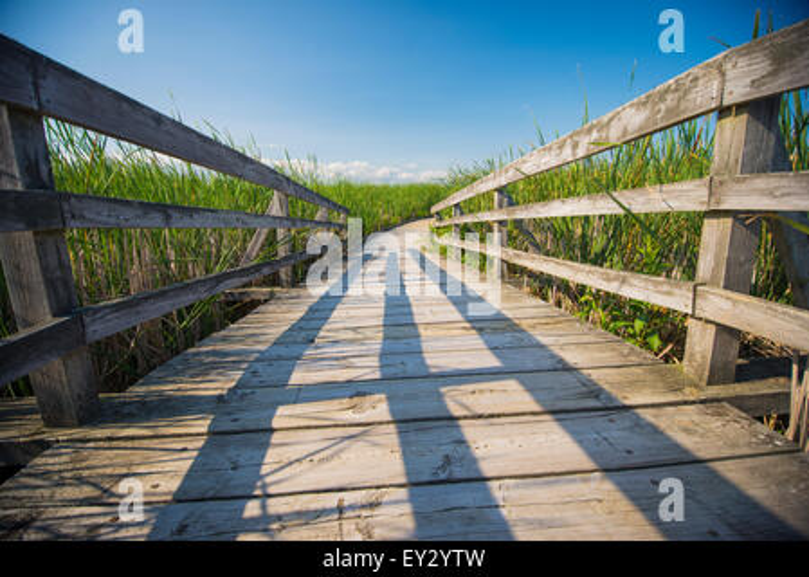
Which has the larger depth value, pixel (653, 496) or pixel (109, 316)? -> The farther one is pixel (109, 316).
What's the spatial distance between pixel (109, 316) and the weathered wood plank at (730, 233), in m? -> Straight line: 1.98 meters.
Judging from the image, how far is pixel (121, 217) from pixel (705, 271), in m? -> Looks like 1.96 meters.
